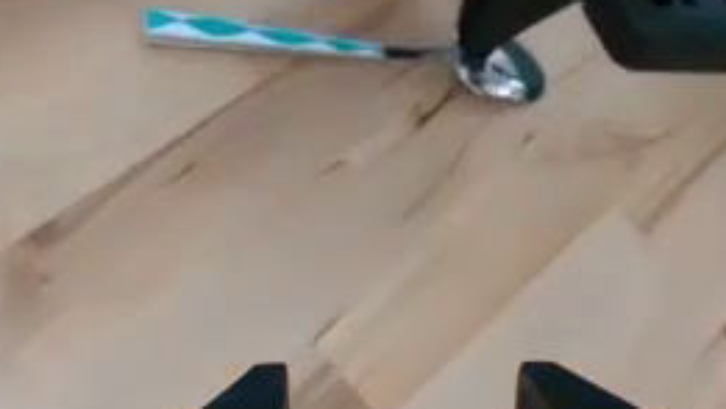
| additional distance the blue-striped spoon located at <310, 37> beyond the surface at <279, 393> | 28.6 cm |
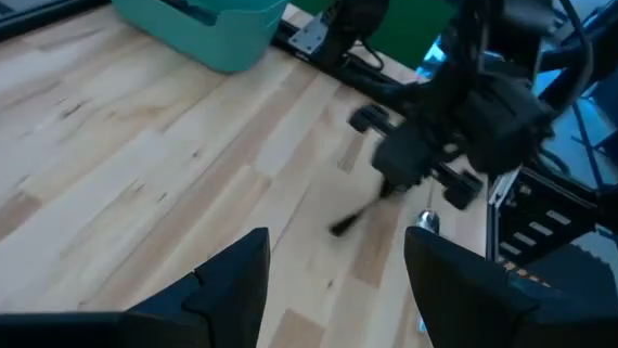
| additional distance the surface at <124, 2> beyond the surface at <153, 239> | 17.7 cm |
